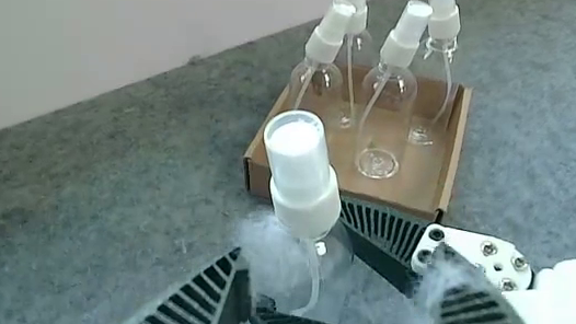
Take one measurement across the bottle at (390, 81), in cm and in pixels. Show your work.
True size ≈ 14.1 cm
Opposite edges: (373, 178), (403, 12)
Size in the image = √((403 - 373)² + (178 - 12)²) = 169 px
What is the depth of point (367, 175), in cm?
42.9
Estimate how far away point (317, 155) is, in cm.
14.7
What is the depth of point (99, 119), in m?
0.501
